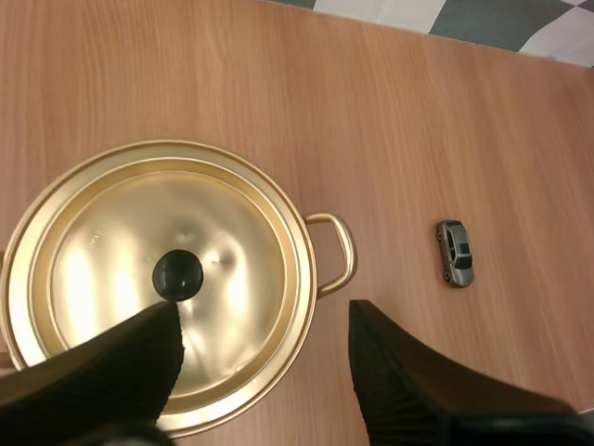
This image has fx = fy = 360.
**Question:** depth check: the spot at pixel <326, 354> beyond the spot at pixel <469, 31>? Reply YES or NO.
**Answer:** NO

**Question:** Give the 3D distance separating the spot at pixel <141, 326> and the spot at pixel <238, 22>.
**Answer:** 13.4 inches

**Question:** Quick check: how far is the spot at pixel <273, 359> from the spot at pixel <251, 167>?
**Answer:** 4.7 inches

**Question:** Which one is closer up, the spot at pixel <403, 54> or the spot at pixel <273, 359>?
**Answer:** the spot at pixel <273, 359>

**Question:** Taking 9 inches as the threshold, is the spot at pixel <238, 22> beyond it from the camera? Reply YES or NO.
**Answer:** YES

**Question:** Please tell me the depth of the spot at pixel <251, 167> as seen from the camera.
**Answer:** 9.3 inches

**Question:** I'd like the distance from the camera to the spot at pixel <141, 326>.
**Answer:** 3.6 inches

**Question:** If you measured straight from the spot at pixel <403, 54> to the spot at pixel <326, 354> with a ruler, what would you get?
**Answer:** 13.5 inches

